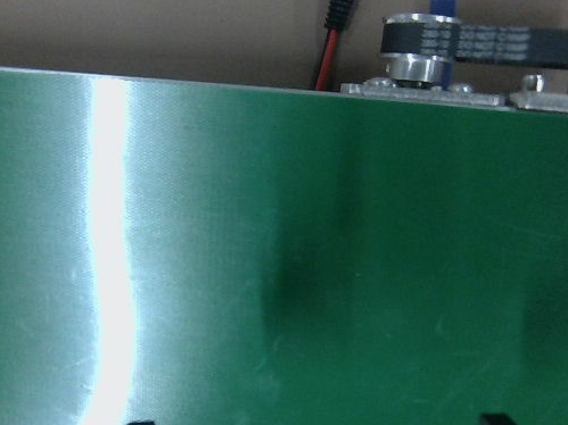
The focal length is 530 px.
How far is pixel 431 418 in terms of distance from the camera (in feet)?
0.602

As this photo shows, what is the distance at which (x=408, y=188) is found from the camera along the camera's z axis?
0.168 metres

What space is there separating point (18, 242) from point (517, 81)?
20.6 centimetres

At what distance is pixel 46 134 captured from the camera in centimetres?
17.9

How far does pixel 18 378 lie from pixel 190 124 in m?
0.122

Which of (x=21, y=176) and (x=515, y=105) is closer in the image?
(x=515, y=105)

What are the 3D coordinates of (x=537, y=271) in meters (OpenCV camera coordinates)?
(0.082, 0.019, 0.169)

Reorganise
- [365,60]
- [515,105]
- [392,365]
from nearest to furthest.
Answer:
[515,105], [392,365], [365,60]

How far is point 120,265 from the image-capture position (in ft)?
0.609

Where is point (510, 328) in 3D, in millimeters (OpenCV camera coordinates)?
(75, 39, 174)

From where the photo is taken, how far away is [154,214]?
7.09 inches

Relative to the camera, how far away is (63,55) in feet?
0.788

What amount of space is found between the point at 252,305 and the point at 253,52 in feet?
0.369

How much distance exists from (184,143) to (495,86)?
134 mm

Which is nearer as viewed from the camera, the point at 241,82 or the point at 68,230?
the point at 68,230

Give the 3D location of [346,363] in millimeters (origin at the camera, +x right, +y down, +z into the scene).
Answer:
(22, 53, 183)

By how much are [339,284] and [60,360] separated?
0.110 m

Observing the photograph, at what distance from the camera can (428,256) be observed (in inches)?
6.78

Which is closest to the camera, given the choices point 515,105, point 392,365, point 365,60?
point 515,105

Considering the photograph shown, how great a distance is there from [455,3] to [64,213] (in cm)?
17.4

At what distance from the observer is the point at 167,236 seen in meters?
0.181

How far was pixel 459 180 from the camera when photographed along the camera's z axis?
16.6 cm

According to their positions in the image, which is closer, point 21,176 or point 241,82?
point 21,176
